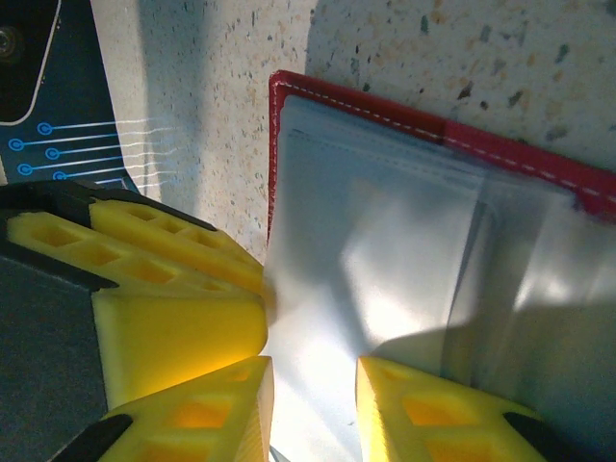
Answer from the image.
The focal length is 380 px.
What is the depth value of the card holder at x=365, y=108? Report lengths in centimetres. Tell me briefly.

The distance between the lens and the card holder at x=365, y=108 is 8.0cm.

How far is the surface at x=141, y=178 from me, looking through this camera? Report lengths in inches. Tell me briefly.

The camera is separated from the surface at x=141, y=178 by 16.6in.

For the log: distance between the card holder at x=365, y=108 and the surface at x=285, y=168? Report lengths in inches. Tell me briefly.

The distance of the card holder at x=365, y=108 from the surface at x=285, y=168 is about 1.0in.

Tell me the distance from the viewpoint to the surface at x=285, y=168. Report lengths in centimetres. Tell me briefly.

The depth of the surface at x=285, y=168 is 9.6cm.

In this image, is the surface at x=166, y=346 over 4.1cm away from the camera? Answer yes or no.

Yes.

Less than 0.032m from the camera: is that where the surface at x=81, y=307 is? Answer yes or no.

No.

